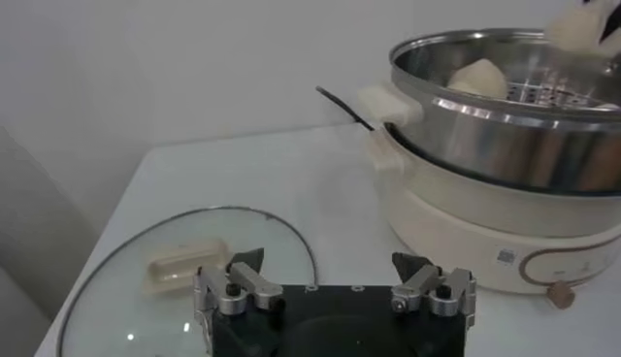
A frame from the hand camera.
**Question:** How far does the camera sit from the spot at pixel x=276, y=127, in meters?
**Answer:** Roughly 0.708 meters.

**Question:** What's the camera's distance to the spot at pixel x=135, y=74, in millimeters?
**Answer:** Roughly 596 millimeters.

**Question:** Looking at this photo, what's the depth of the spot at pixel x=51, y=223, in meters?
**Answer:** Roughly 0.725 meters.

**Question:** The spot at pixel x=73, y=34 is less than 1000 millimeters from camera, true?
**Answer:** Yes.

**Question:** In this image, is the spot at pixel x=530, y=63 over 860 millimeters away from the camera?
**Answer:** No.

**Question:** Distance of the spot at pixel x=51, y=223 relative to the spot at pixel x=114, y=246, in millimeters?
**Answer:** Roughly 426 millimeters.

